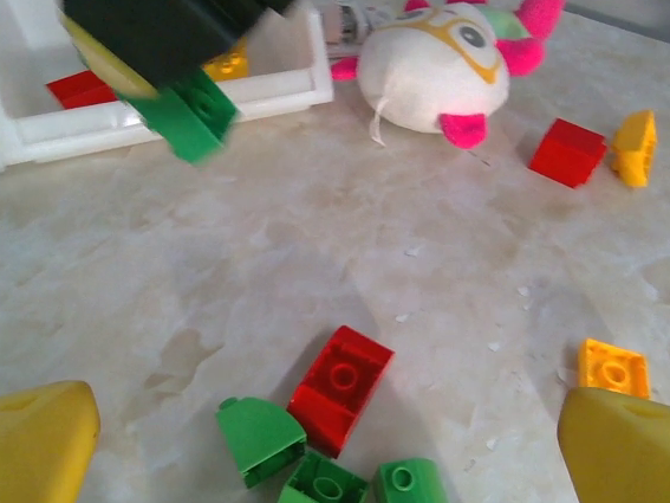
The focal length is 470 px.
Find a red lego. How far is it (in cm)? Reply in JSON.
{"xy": [333, 394], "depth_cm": 22.5}
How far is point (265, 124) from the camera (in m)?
0.392
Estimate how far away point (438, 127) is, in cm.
35.3
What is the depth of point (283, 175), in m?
0.353
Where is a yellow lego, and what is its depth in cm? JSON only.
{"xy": [635, 141], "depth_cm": 34.2}
